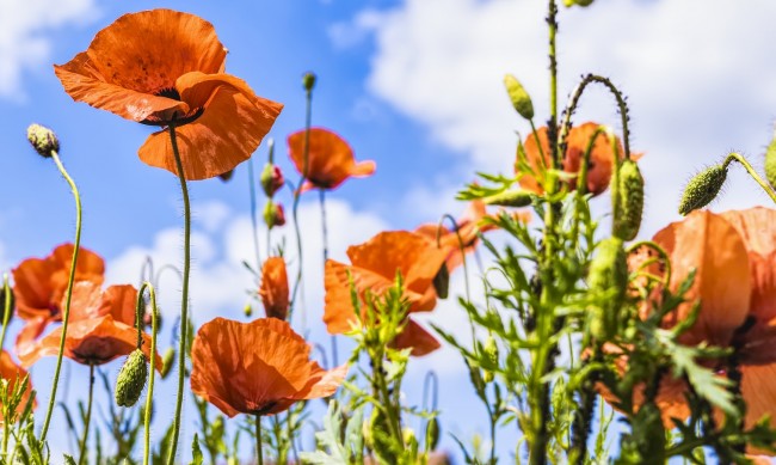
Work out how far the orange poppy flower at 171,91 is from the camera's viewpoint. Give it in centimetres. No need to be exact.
About 52 cm
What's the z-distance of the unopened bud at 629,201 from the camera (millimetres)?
About 369 mm
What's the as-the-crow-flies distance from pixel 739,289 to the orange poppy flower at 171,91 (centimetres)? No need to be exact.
About 24 cm
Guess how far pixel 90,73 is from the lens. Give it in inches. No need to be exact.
About 20 in
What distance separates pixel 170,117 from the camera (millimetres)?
About 511 mm
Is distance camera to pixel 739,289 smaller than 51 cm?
Yep
